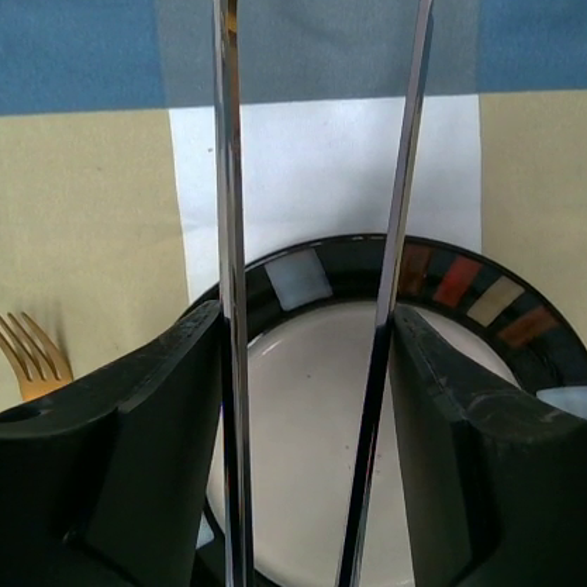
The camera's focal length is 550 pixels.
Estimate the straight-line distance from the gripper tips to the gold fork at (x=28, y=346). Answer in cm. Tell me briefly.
About 18.1 cm.

